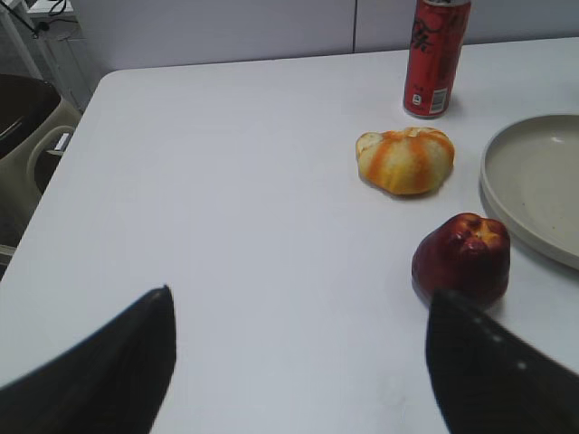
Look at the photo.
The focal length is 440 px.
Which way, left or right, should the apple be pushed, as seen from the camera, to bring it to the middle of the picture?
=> left
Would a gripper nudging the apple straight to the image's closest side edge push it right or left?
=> right
